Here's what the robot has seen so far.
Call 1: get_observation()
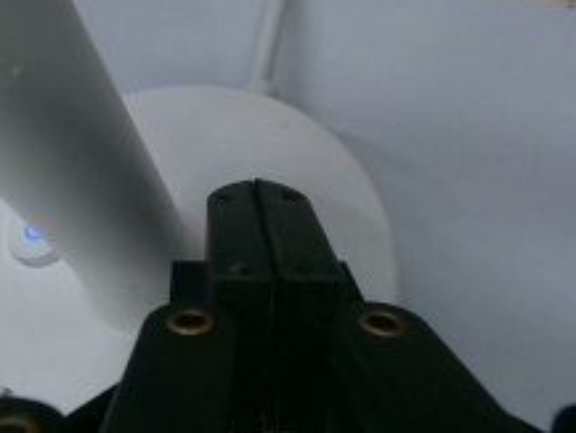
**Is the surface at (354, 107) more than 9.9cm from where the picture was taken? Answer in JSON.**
{"result": true}

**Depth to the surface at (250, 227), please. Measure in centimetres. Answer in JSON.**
{"result_cm": 8.6}

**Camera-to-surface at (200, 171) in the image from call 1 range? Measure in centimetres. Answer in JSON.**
{"result_cm": 12.6}

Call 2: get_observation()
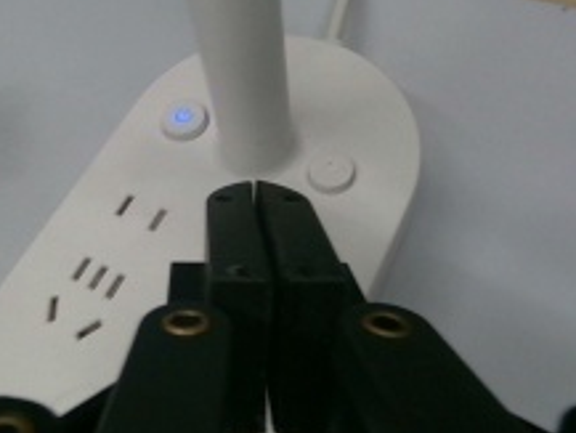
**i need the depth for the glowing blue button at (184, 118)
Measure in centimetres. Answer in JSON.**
{"result_cm": 18.5}

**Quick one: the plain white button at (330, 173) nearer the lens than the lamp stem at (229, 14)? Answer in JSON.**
{"result": false}

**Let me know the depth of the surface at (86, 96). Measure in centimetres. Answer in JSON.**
{"result_cm": 23.4}

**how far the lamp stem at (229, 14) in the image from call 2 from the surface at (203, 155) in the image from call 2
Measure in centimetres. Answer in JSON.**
{"result_cm": 6.4}

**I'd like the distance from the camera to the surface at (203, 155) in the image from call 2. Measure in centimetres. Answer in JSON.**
{"result_cm": 18.0}

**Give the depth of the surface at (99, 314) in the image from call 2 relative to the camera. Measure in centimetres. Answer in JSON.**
{"result_cm": 15.7}

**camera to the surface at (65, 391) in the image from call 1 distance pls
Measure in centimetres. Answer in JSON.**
{"result_cm": 10.5}

